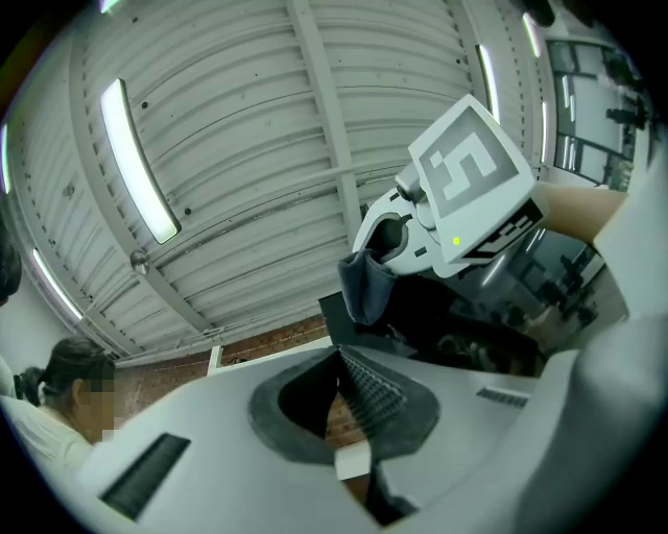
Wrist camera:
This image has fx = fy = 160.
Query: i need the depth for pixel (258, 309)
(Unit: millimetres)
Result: In this image, the depth of pixel (258, 309) is roughly 1710 mm.
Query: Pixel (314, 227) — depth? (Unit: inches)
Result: Relative to the camera, pixel (314, 227) sits at a depth of 55 in.
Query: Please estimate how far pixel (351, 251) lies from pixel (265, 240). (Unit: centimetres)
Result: A string stretched from pixel (351, 251) to pixel (265, 240) would measure 83 cm.
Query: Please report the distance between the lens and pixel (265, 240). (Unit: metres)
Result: The camera sees pixel (265, 240) at a depth of 1.34 m.
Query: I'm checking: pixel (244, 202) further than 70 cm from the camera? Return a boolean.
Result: true
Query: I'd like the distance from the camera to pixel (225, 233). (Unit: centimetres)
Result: Looking through the camera, pixel (225, 233) is about 119 cm away.
